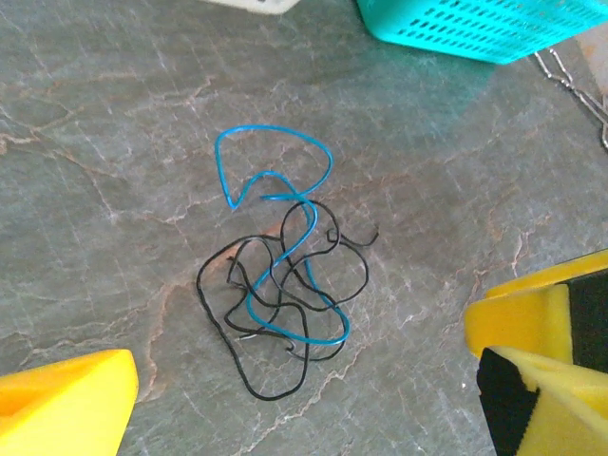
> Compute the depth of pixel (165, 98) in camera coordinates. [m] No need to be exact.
Close to 0.20 meters.
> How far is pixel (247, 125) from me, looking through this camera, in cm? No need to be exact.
Approximately 22 centimeters.
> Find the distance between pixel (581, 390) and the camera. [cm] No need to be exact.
Around 7 centimeters.
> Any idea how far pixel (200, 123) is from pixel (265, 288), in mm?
Around 97 millimeters.
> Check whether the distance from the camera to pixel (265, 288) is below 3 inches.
No.
